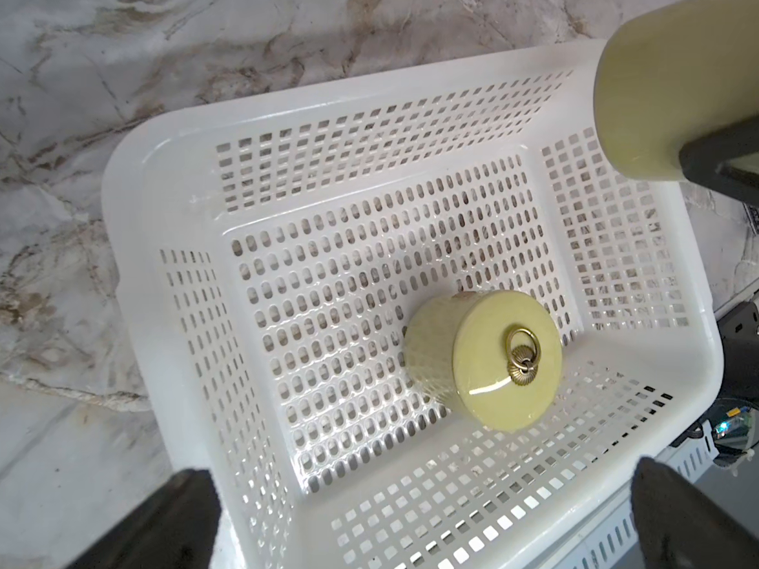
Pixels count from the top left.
How much approach distance remains between the fingertips and the white basket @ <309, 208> (inches)? Leave out the unit.
8.8
My fingers vs the lid @ <507, 343>: how far apart, left to right (inches)? Leave out the unit. Use signs: + is right.
+1.9
left or right to line up w/ the white basket?
left
Distance from the jaw tips to the lid @ <507, 343> along the approach axis (inches)? Leave out the unit.
5.6
